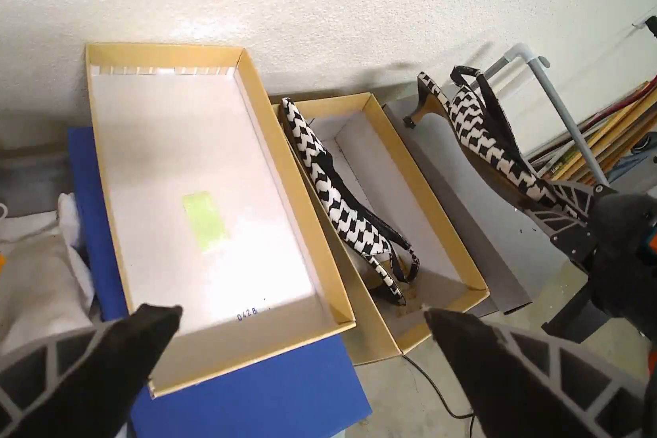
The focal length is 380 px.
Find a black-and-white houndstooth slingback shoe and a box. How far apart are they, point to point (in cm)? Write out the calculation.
Black-and-white houndstooth slingback shoe: at (362, 230), depth ≈ 38.5 cm
Box: at (215, 225), depth ≈ 31.0 cm
Gap across the image ≈ 13.1 cm
Depth gap = 38.5 - 31.0 = 7.5 cm
Total distance = √(gap across the image² + depth gap²) = √(13.1² + 7.5²) = 15.1 cm
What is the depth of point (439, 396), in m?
1.469
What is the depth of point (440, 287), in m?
0.450
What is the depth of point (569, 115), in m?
0.489
